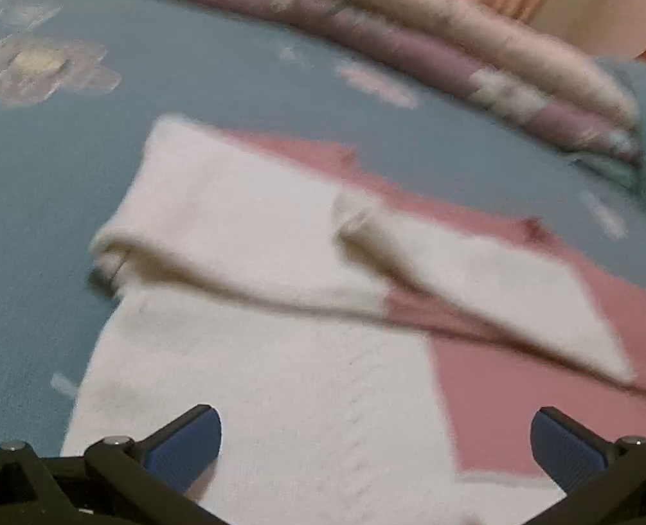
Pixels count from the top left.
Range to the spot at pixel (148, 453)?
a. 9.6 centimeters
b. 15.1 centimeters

a.

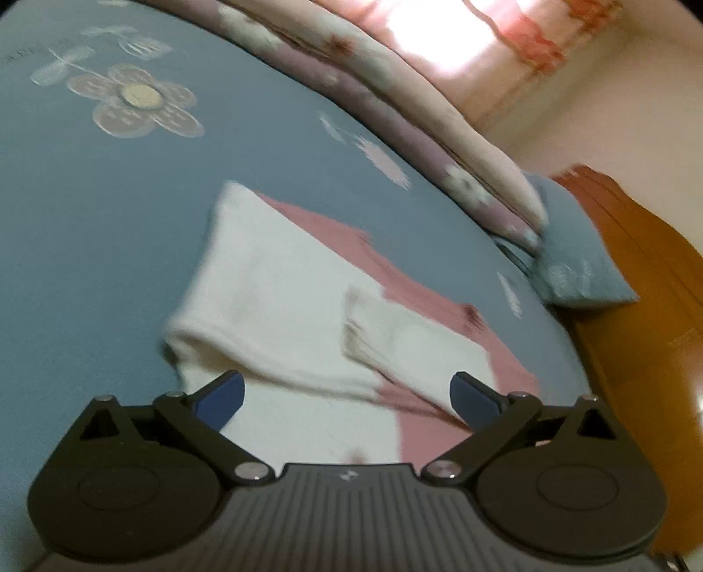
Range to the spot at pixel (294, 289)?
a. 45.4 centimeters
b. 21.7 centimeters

b.

